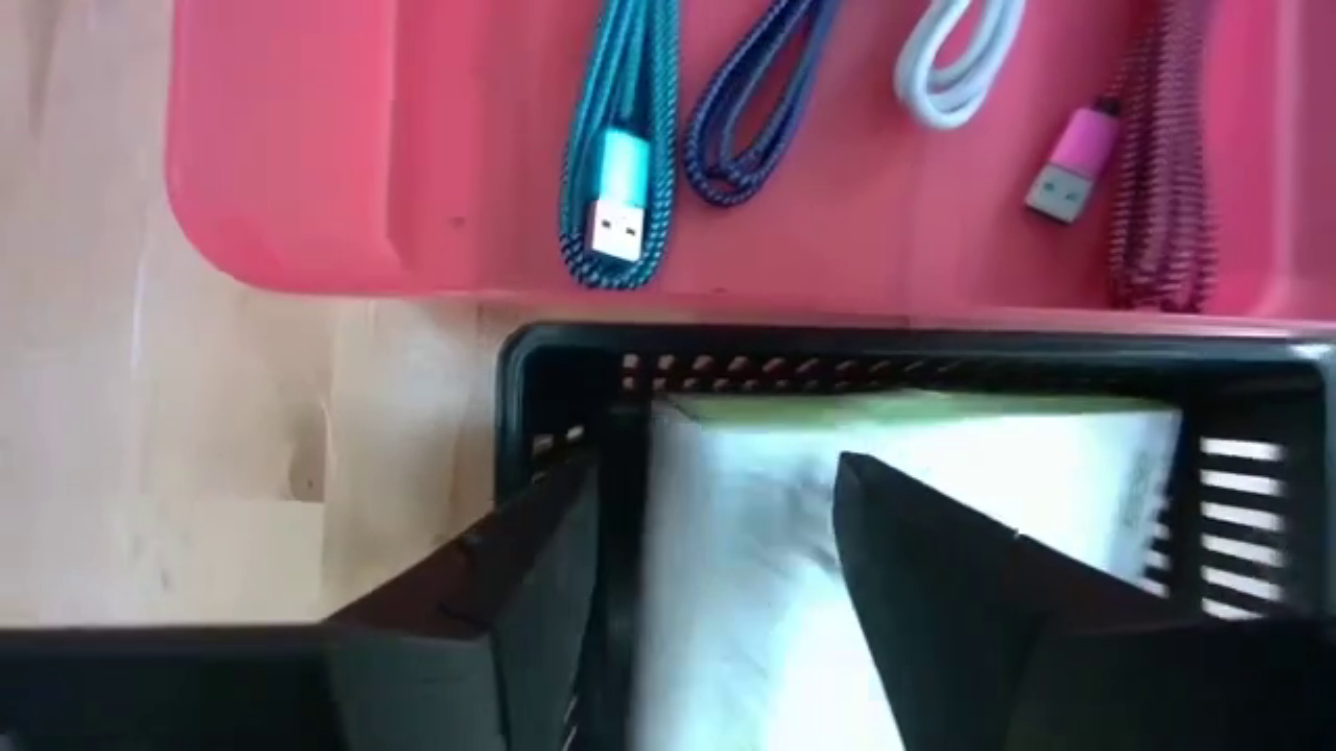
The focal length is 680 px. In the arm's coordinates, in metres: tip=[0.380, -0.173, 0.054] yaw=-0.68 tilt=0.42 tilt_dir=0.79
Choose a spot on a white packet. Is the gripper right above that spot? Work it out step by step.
White packet: pixel (729, 520)
Where the gripper would land: (731, 489)
Gap right in the image ≈ 0.000 m
Gap up in the image ≈ -0.005 m
Image right, in the arm's axes = (cos(yaw), sin(yaw)) = (cos(-0.68), sin(-0.68)) = (0.778, -0.629)
Image up, in the arm's axes = (-sin(yaw), cos(yaw)) = (0.629, 0.778)
Move = gap right * image right + gap up * image up = 0.000 * (0.778, -0.629) + (-0.005) * (0.629, 0.778) = (-0.003, -0.004) m
New position = tip + move = (0.380, -0.173) + (-0.003, -0.004) = (0.377, -0.177) m
Distance to move = sqrt((-0.003)^2 + (-0.004)^2) = 0.005 m
Lined up (within 0.02 m)? 0.005 < 0.02, so yes
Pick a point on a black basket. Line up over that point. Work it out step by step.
Black basket: pixel (547, 374)
Where the gripper would land: (731, 489)
Gap right in the image ≈ -0.030 m
Gap up in the image ≈ 0.018 m
Image right, in the arm's axes = (cos(yaw), sin(yaw)) = (cos(-0.68), sin(-0.68)) = (0.778, -0.629)
Image up, in the arm's axes = (-sin(yaw), cos(yaw)) = (0.629, 0.778)
Move = gap right * image right + gap up * image up = -0.030 * (0.778, -0.629) + 0.018 * (0.629, 0.778) = (-0.012, 0.033) m
New position = tip + move = (0.380, -0.173) + (-0.012, 0.033) = (0.368, -0.140) m
Distance to move = sqrt((-0.012)^2 + 0.033^2) = 0.035 m
Lined up already (within 0.02 m)? 0.035 >= 0.02, so no
